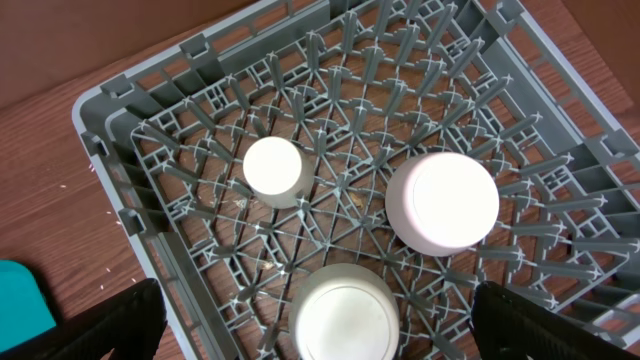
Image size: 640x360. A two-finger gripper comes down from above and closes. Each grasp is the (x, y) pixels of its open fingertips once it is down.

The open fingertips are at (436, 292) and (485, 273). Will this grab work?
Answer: Yes

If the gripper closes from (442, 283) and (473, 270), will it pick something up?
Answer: Yes

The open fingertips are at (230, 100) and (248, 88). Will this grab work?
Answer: Yes

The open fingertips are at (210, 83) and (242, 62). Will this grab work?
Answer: No

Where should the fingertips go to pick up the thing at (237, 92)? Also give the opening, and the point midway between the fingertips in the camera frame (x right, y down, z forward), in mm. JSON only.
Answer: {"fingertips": [[229, 102], [251, 87]], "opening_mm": 34, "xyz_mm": [-98, -107, 413]}

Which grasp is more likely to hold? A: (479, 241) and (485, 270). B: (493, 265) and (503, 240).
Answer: B

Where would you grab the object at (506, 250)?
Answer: [[497, 271], [508, 238]]

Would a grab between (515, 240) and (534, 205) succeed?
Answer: No

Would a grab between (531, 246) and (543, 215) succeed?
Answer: Yes

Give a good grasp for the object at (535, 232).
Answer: [[531, 246], [548, 218]]

